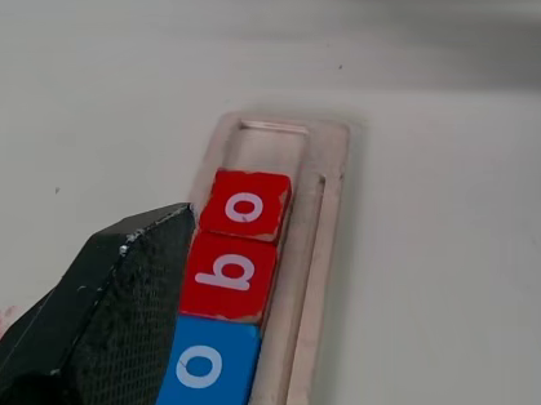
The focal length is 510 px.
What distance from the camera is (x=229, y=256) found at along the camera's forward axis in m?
0.187

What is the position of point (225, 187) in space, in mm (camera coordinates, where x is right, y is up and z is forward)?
(-17, 6, 203)

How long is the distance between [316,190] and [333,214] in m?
0.013

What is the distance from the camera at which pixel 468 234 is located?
0.639 feet

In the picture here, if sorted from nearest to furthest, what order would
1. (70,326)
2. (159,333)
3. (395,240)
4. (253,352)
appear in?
(70,326), (159,333), (253,352), (395,240)

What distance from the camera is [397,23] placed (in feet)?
0.885

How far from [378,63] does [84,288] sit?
216 mm

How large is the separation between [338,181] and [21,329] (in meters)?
0.157

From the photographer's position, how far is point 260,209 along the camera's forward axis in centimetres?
19.7

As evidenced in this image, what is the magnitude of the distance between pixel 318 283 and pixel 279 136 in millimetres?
73

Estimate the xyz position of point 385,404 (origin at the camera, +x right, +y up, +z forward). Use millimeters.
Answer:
(37, -65, 163)

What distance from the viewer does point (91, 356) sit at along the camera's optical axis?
64 mm

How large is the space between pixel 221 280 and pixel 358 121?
99mm

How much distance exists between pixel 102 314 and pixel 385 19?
0.250 m

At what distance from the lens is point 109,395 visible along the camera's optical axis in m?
0.069

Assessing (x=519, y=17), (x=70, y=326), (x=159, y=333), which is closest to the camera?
(x=70, y=326)

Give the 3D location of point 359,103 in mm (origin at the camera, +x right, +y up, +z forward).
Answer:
(42, 47, 237)

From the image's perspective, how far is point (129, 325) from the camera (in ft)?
0.244

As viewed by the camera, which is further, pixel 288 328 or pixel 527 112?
pixel 527 112

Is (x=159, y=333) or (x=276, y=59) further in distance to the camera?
(x=276, y=59)

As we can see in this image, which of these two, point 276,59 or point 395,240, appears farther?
point 276,59

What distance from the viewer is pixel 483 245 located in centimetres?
19.1

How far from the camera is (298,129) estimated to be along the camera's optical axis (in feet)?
0.740
